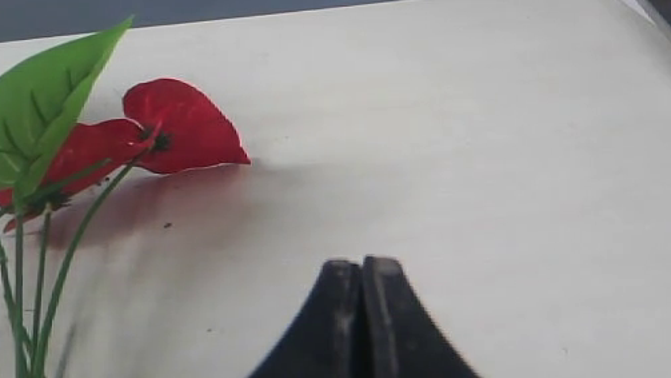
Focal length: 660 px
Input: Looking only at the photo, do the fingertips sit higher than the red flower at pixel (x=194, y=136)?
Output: No
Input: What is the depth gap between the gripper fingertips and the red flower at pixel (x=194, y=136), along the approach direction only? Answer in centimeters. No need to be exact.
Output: 29 cm
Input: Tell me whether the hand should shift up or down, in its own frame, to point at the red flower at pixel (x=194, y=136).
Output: Down
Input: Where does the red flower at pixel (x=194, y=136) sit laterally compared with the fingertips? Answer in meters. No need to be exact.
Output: Left by 0.10 m
